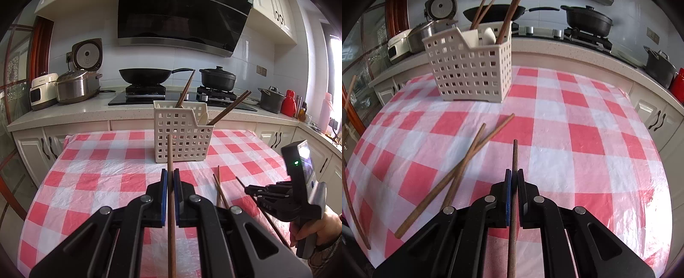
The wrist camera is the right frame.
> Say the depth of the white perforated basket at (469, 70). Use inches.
7.5 inches
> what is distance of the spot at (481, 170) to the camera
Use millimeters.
150 millimeters
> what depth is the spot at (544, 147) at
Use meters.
0.171 meters
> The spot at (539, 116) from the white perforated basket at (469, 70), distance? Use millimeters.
139 millimeters
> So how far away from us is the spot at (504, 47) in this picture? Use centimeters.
16.8 centimeters
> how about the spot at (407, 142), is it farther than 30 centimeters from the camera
no
